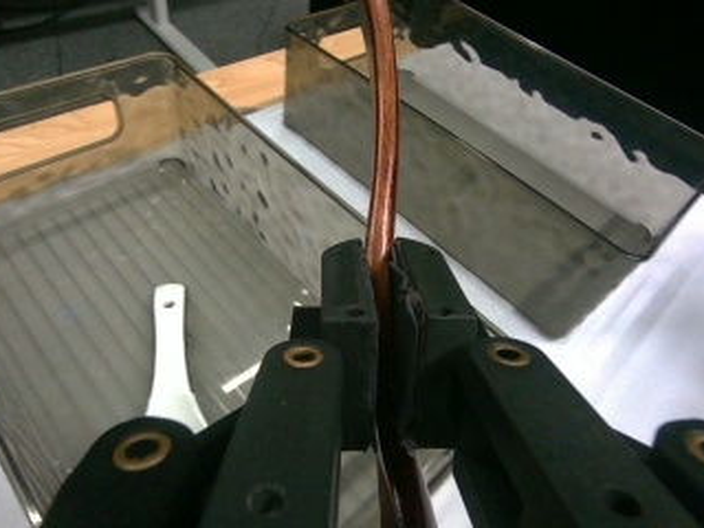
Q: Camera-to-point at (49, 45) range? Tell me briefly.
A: Close to 144.4cm.
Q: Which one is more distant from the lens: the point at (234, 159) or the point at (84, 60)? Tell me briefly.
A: That's the point at (84, 60).
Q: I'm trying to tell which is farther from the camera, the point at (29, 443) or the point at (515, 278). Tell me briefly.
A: That would be the point at (515, 278).
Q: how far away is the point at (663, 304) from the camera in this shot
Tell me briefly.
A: The point at (663, 304) sits about 32.0cm away.
